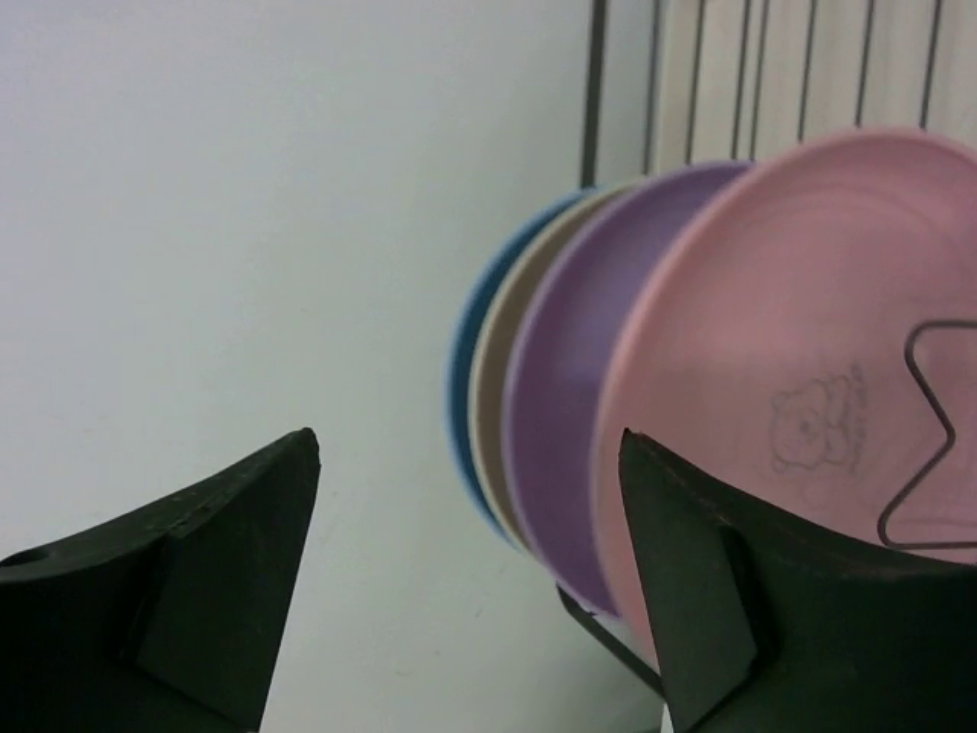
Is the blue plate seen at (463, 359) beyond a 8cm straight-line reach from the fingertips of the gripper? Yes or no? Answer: yes
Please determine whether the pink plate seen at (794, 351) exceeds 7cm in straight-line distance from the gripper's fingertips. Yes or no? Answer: yes
